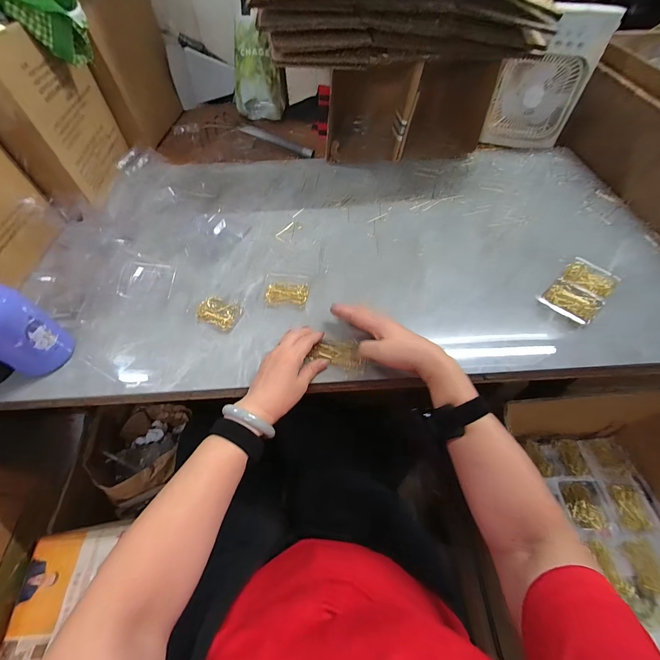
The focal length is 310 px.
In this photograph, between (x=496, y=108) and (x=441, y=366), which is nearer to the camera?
(x=441, y=366)

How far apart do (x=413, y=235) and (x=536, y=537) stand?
0.497 metres

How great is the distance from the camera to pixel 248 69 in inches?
33.37

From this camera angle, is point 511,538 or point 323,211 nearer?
point 511,538

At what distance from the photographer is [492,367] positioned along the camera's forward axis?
43.4cm

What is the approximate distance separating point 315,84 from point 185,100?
1.404ft

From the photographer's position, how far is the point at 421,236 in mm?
608

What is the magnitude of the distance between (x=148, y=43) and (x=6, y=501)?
1.081 meters

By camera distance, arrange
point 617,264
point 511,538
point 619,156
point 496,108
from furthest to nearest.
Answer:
point 496,108, point 619,156, point 617,264, point 511,538

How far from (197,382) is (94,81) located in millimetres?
739

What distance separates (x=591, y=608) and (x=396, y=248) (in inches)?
20.19

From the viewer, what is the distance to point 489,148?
827mm

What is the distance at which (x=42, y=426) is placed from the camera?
0.753 meters

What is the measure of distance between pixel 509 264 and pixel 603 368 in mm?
219

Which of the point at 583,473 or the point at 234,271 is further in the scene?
the point at 583,473

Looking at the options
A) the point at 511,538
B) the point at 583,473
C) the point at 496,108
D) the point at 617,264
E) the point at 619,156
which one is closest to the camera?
the point at 511,538

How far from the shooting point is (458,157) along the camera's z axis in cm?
79.5

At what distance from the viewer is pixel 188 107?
101.0 cm

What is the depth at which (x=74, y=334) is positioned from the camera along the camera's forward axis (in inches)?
19.16

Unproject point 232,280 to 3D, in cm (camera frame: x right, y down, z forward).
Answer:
(-17.2, -8.8, 55.0)

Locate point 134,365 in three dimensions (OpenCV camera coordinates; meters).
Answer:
(-0.286, 0.052, 0.459)

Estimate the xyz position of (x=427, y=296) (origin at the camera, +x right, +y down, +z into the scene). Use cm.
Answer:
(16.2, -5.5, 51.8)

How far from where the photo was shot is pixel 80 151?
0.628 m
